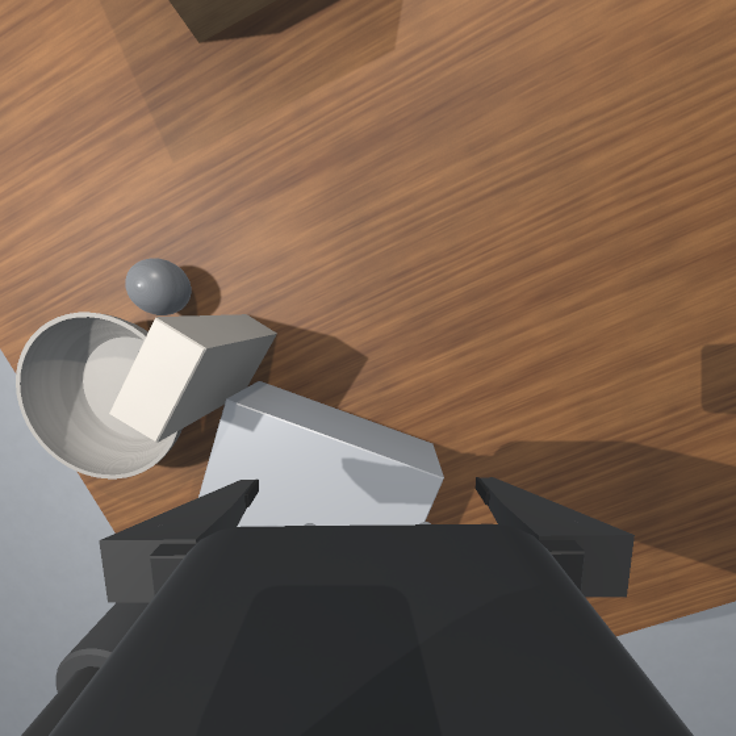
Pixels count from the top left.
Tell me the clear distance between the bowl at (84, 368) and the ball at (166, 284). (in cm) 1.1
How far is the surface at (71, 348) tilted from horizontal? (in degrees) 56
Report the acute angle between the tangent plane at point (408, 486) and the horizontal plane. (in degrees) 0
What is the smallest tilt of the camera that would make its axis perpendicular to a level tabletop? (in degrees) 11
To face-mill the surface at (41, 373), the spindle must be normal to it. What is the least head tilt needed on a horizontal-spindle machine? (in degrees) 22
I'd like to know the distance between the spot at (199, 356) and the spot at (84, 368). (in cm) 18.0
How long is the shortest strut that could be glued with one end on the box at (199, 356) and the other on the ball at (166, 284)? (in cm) 3.6
